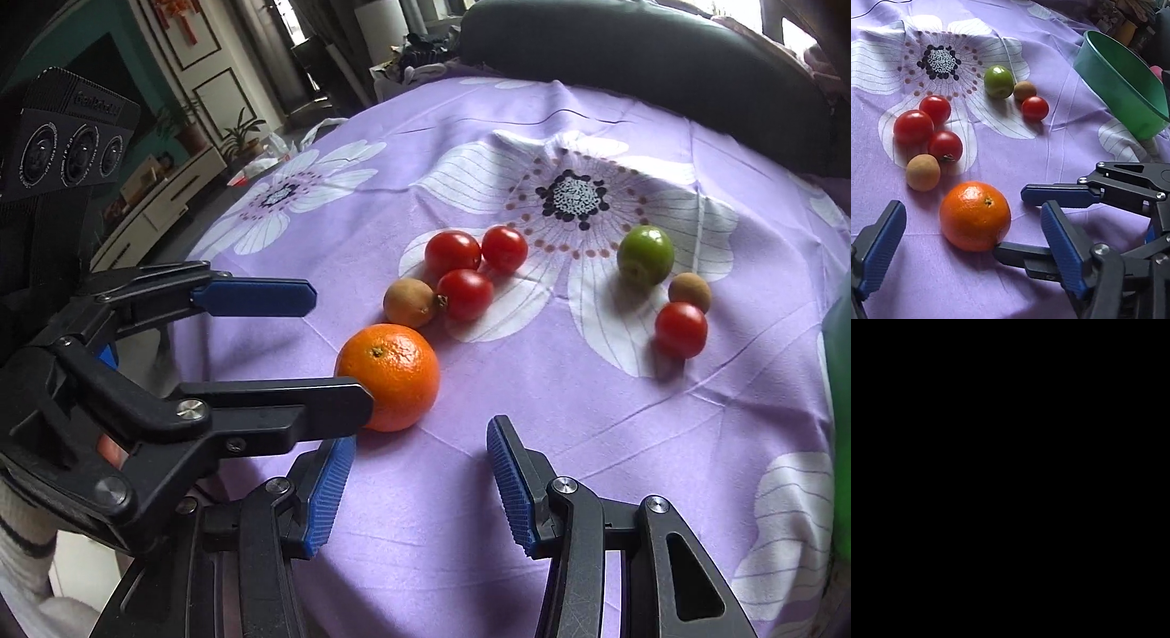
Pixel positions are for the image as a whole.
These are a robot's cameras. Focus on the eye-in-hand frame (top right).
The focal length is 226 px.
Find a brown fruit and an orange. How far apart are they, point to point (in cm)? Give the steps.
Brown fruit: at (923, 171), depth ≈ 14.6 cm
Orange: at (975, 216), depth ≈ 12.0 cm
Difference across the image ≈ 4.1 cm
Depth difference = 14.6 − 12.0 = 2.6 cm
Straight-line distance = √(difference across the image² + depth difference²) = √(4.1² + 2.6²) = 4.9 cm
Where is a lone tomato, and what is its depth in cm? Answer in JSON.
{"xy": [1035, 108], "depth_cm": 22.6}
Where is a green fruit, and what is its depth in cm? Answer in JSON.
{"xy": [998, 81], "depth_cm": 22.3}
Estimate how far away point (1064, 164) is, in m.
0.204
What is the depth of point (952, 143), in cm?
16.6
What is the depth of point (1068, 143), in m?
0.229
